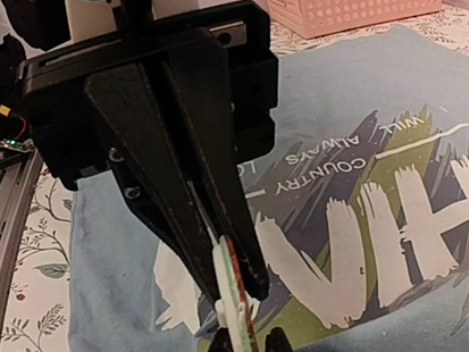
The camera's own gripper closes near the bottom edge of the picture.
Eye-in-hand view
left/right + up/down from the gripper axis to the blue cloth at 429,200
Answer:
right 12.0 cm; down 4.6 cm
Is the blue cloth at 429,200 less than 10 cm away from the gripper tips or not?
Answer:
no
